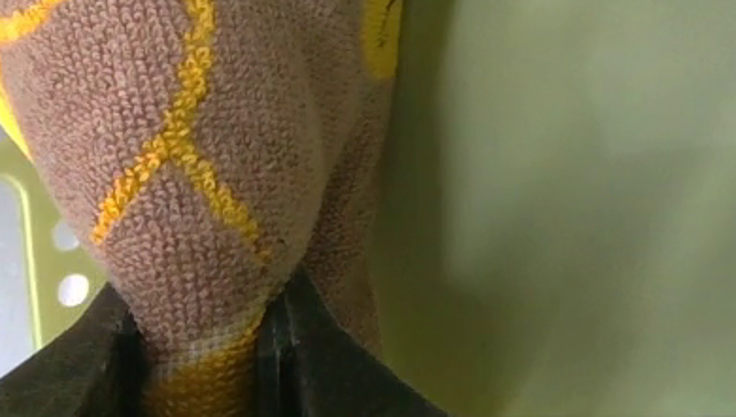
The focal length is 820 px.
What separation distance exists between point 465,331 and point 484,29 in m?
0.06

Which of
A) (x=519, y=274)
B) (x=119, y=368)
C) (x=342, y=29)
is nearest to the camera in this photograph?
(x=119, y=368)

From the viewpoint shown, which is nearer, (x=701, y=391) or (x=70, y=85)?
(x=70, y=85)

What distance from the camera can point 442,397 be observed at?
0.18 metres

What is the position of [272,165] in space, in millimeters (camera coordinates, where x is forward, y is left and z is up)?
(109, 13, 6)

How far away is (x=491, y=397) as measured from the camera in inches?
6.68

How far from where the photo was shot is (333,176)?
0.446 ft

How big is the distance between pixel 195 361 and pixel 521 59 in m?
0.08

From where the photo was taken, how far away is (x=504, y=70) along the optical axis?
0.495 feet

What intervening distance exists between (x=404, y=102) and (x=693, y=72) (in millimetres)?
54

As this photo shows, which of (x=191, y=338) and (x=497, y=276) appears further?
(x=497, y=276)

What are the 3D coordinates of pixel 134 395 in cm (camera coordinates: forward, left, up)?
(8.8, 2.6, -2.0)

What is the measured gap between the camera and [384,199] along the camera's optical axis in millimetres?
174

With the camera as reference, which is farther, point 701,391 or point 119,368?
point 701,391

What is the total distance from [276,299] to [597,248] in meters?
0.06

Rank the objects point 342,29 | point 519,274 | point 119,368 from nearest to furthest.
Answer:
point 119,368 < point 342,29 < point 519,274

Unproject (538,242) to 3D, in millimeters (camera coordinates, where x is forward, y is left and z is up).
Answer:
(155, -30, -6)

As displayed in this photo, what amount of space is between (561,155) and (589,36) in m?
0.02

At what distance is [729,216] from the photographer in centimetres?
13.4

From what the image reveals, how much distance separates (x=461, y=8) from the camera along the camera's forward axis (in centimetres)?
15.3

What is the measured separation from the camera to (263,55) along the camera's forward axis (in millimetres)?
109

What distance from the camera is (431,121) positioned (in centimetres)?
16.3

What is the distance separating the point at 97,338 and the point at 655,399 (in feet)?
0.32
